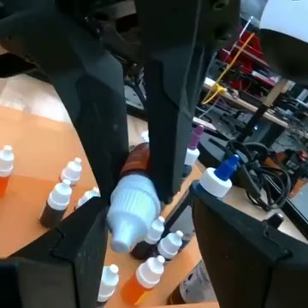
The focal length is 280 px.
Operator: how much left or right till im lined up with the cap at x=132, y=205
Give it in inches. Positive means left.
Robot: 0.3
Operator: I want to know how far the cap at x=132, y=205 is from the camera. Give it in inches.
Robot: 3.6
